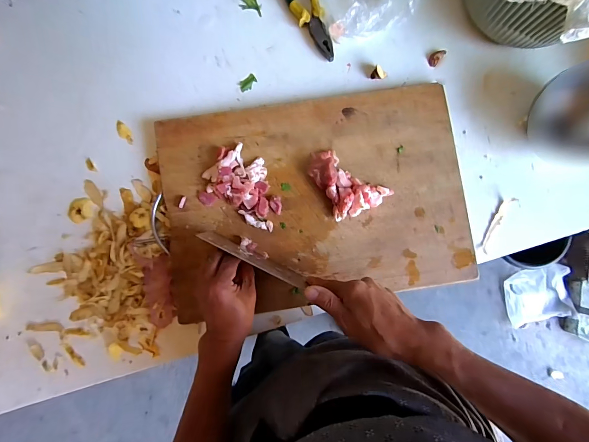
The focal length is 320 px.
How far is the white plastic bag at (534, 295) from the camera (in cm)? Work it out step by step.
Opposite edges: (504, 302), (567, 290)
Real size: about 26.1 cm
Apparent size = sqrt((567 - 504)^2 + (302 - 290)^2) = 64 px
Depth = focal length * real size / apparent size = 320 * 26.1 / 64 = 130.5 cm
